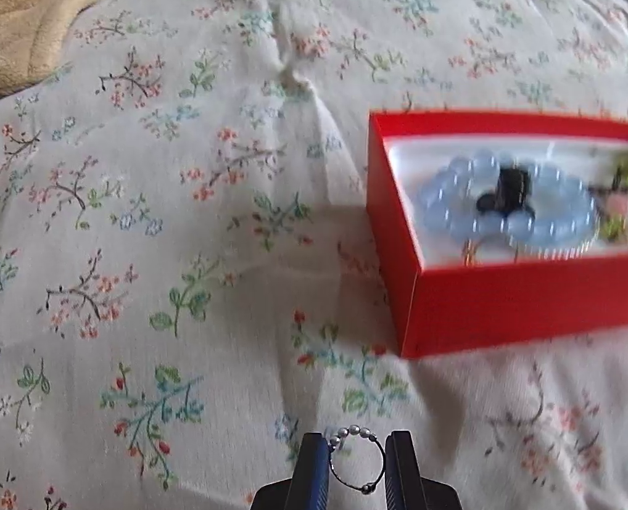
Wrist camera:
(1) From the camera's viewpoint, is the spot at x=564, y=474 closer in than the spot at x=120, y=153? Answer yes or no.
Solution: Yes.
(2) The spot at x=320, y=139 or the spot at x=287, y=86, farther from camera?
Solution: The spot at x=287, y=86.
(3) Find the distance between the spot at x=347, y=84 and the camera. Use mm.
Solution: 300 mm.
